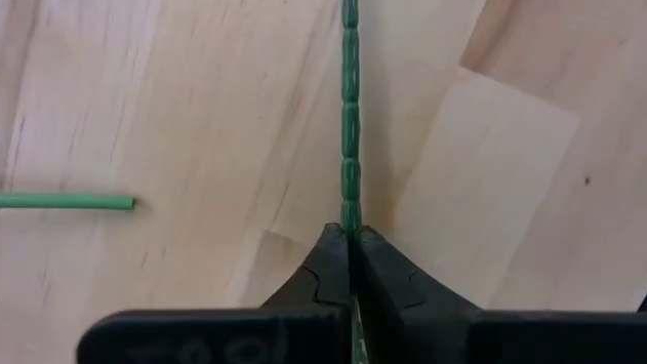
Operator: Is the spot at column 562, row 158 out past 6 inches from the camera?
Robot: no
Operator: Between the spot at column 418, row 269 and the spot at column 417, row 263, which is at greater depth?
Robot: the spot at column 417, row 263
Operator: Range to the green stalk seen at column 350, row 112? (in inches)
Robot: 3.4 inches
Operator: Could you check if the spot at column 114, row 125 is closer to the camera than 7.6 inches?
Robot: yes
